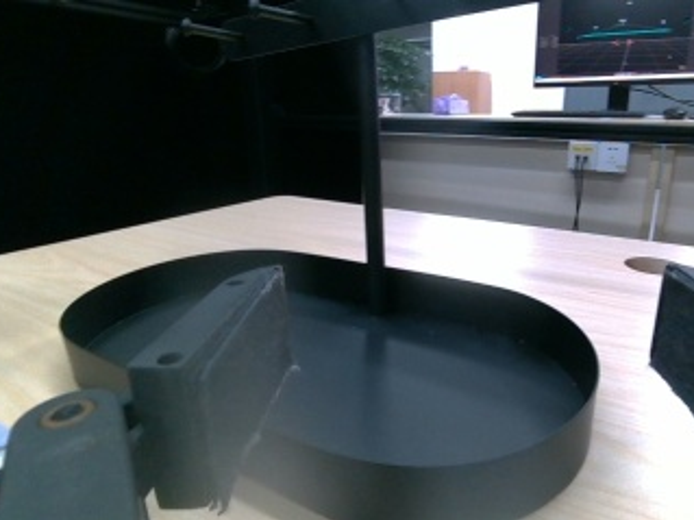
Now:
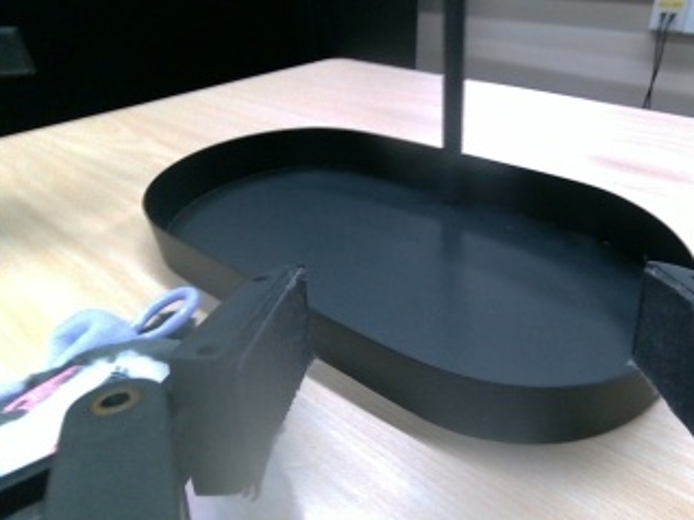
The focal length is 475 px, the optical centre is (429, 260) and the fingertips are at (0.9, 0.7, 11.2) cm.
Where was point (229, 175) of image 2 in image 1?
[158, 297]
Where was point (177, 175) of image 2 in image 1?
[101, 296]
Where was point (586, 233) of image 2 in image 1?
[503, 334]
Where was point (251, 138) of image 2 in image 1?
[182, 260]
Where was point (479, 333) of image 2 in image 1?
[399, 432]
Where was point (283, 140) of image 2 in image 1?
[215, 262]
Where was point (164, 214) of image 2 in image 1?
[84, 334]
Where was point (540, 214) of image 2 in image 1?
[461, 319]
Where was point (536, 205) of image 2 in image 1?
[456, 311]
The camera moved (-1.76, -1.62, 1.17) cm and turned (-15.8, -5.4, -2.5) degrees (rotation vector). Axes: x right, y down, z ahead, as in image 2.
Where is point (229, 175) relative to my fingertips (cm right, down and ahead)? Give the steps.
Same point in image 1: (158, 297)
Lens distortion: small
Without the rotation = (158, 297) rotated by (15.8, 5.4, 2.5) degrees = (212, 155)
Parallax in y = 155 − 175 = -20 px
Pixels from centre = 155 − 260 = -105 px
Depth = (focal length × move down − pixels from centre × move ahead) / parallax = (475 × (-1.62) − (-105) × 1.17) / (-20) = (-769.5 − (-122.85)) / (-20) = -646.65 / (-20) = 32.3 cm
Right of the camera ≈ -13.8 cm
Down from the camera ≈ -5.9 cm
Offset = (right, down, depth) − fingertips = (-13.8, -5.9, 32.3) − (0.9, 0.7, 11.2) = (-14.7, -6.6, 21.1) cm
Is that point where the fingertips would close? no
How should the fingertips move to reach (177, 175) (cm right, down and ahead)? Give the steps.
Same point in image 1: (101, 296)
Lens distortion: small
Without the rotation = (101, 296) rotated by (15.8, 5.4, 2.5) degrees = (159, 152)
Parallax in y = 152 − 175 = -23 px
Pixels from centre = 152 − 260 = -108 px
Depth = (focal length × move down − pixels from centre × move ahead) / parallax = (475 × (-1.62) − (-108) × 1.17) / (-23) = (-769.5 − (-126.36)) / (-23) = -643.14 / (-23) = 28.0 cm
Right of the camera ≈ -15.0 cm
Down from the camera ≈ -5.1 cm
Offset = (right, down, depth) − fingertips = (-15.0, -5.1, 28.0) − (0.9, 0.7, 11.2) = (-15.9, -5.8, 16.8) cm
Is that point where the fingertips would close? no
